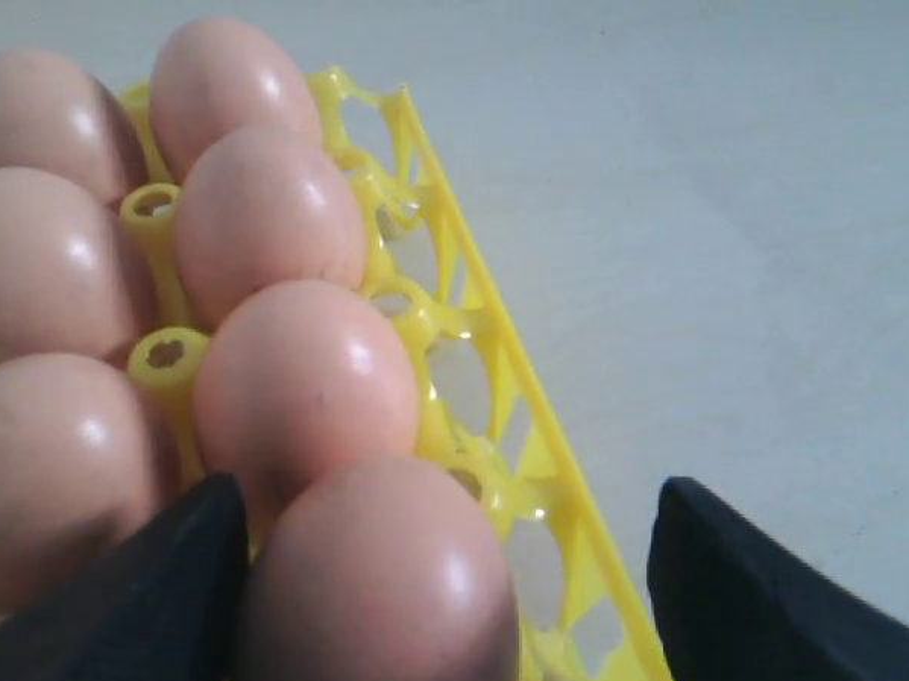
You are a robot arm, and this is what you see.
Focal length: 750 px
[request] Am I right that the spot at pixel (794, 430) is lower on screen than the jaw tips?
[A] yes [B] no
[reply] [B]
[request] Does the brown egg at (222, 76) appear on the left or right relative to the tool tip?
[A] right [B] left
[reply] [B]
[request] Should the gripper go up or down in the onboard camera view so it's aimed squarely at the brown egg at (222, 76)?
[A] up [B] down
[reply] [A]
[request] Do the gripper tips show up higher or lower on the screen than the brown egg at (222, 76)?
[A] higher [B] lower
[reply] [B]
